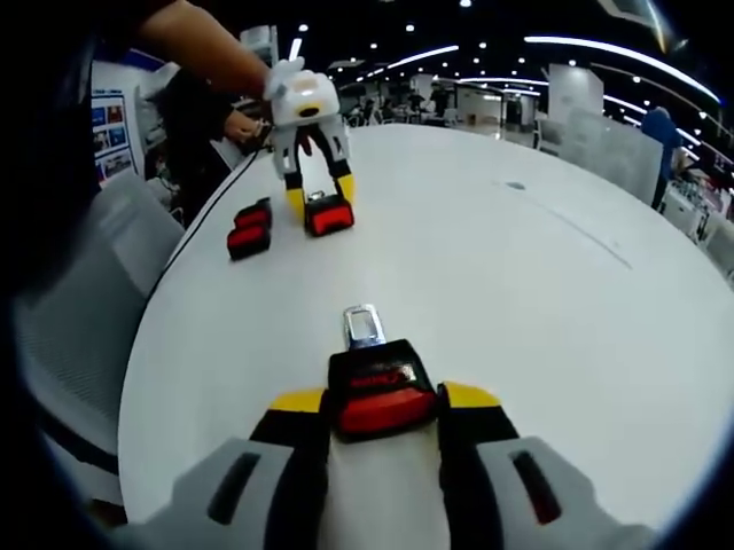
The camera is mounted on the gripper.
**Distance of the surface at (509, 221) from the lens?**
26.5 centimetres

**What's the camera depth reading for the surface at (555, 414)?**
9.6 centimetres

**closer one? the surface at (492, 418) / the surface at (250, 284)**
the surface at (492, 418)

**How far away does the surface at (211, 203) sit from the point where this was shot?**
48.7 centimetres

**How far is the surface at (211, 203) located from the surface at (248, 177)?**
19.5 centimetres

